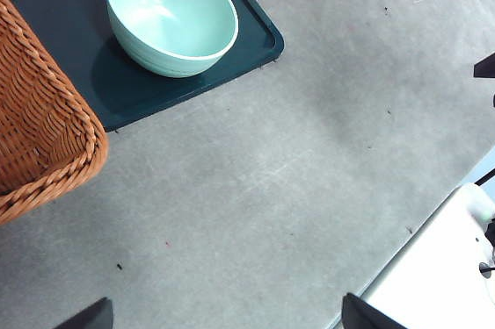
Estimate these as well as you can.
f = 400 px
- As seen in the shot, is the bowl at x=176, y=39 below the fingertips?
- no
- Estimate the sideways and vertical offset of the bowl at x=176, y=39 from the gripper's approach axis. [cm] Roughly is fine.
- left: 6 centimeters, up: 9 centimeters
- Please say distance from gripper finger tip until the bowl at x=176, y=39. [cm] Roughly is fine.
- 36 centimeters
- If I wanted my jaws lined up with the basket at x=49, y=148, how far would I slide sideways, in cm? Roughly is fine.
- left: 14 centimeters
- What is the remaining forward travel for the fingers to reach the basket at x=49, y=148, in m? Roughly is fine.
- 0.19 meters
